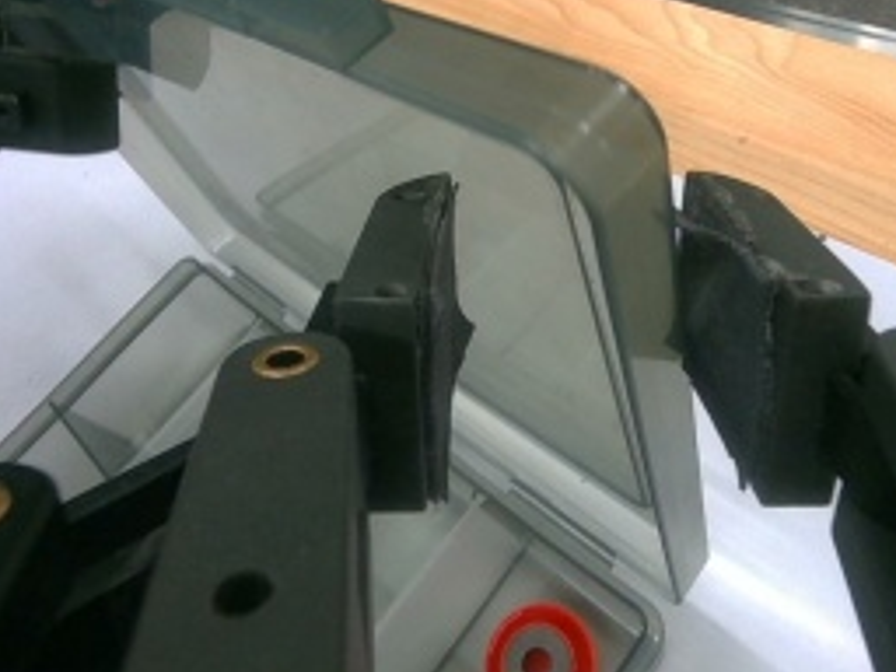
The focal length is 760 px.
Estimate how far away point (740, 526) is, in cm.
20.4
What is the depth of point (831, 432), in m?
0.079
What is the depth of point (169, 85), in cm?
18.4
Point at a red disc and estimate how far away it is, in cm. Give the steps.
Pixel: (533, 631)
Opposite edges: (491, 638), (593, 638)
Apparent span = 593 − 491 = 102 px
Physical span ≈ 2.6 cm
Distance from the camera = focal length × physical span ÷ apparent span = 760 × 2.6 ÷ 102 = 19.4 cm
